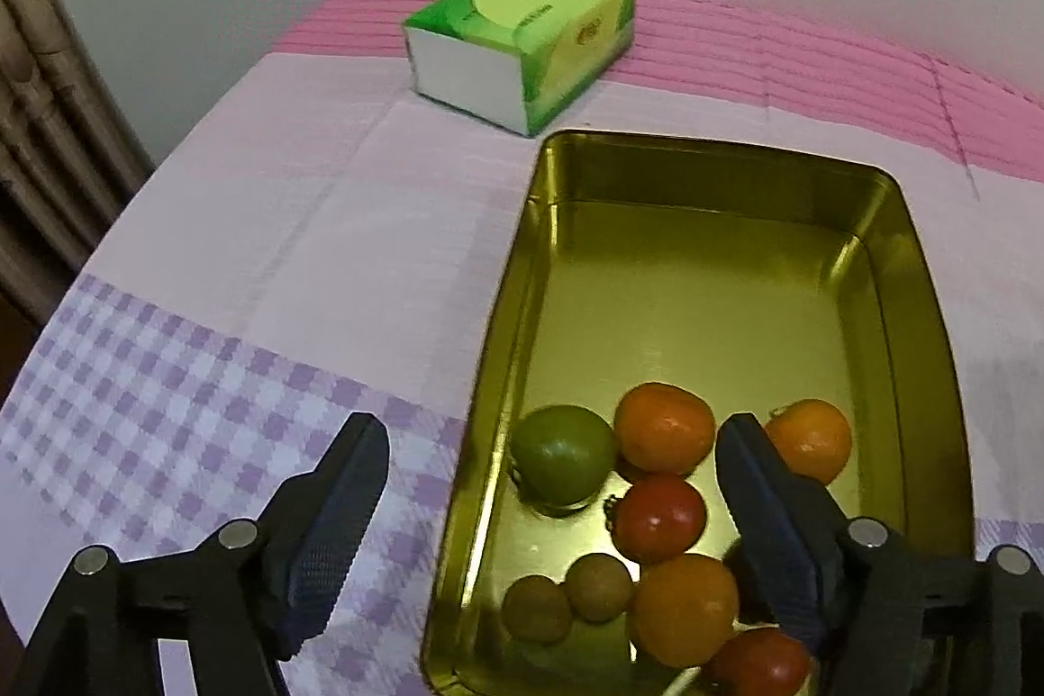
**Which is the far one, the green round fruit at (x=562, y=446) or the gold tin?**
gold tin

**how wide the green round fruit at (x=562, y=446) is, in cm? Digits only.**
3.6

